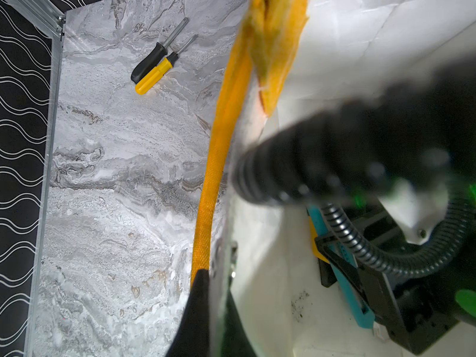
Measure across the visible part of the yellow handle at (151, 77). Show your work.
Physical span: about 7.4 cm
Edge pixels: (136, 92), (169, 61)
Span in pixels = sqrt((169 - 136)^2 + (92 - 61)^2) = 45 px
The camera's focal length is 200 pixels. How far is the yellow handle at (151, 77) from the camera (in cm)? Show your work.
Distance = focal length * physical span / span in pixels = 200 * 7.4 / 45 = 32.9 cm
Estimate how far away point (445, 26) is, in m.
0.146
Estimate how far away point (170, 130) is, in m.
0.329
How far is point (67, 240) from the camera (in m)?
0.336
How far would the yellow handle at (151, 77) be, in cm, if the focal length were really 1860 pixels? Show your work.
Distance = focal length * physical span / span in pixels = 1860 * 7.4 / 45 = 305.9 cm
